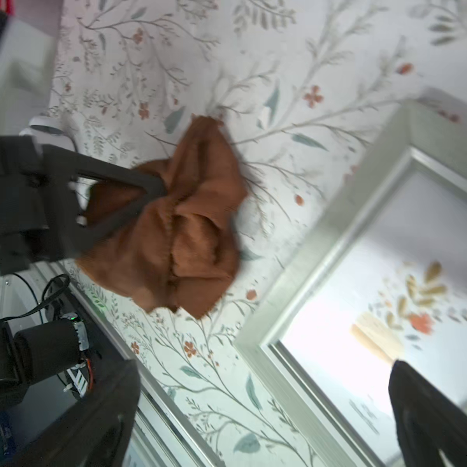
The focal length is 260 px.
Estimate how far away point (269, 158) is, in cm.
20.8
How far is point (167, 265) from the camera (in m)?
0.207
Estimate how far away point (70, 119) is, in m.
0.374
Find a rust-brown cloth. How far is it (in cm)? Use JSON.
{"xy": [167, 261], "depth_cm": 20.7}
